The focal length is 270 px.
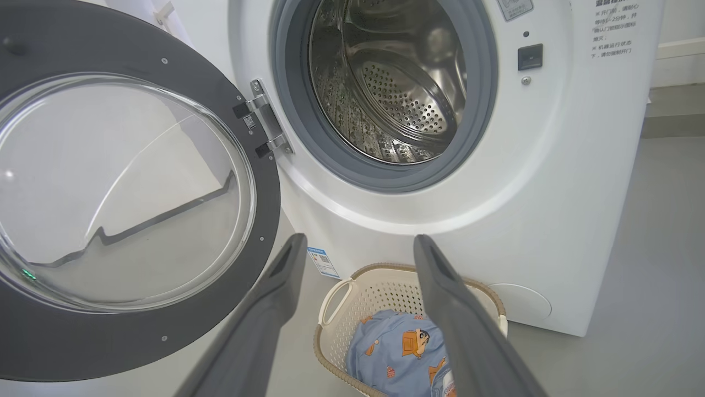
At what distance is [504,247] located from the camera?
0.396 m

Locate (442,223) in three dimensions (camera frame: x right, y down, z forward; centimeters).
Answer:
(14.9, 0.7, 44.3)

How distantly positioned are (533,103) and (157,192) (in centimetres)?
51.6

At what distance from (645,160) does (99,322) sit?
1.255m

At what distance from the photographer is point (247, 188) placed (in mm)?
488

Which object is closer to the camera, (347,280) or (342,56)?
(347,280)

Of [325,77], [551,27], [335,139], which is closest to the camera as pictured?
[551,27]

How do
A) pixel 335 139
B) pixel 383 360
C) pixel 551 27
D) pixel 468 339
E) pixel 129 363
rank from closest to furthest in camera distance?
pixel 468 339
pixel 551 27
pixel 129 363
pixel 383 360
pixel 335 139

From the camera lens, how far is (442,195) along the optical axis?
417mm

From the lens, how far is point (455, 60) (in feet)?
1.901

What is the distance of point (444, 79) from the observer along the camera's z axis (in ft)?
2.043

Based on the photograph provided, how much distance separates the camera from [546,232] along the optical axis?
13.73 inches

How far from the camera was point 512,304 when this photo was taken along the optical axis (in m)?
0.459

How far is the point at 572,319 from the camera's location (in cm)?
41.9

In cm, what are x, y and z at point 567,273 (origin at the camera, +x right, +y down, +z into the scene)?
(30.2, 7.6, 37.0)

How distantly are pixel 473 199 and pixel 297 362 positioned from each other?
1.631 feet

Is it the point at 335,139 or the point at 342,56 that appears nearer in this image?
the point at 335,139

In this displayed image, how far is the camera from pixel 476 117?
0.322m

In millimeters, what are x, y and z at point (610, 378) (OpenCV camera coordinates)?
(400, 246, 394)

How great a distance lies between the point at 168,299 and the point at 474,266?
490 mm

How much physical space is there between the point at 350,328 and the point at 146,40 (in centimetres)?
56.0

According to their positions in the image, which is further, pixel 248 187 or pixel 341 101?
pixel 341 101

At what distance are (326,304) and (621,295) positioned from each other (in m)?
0.548
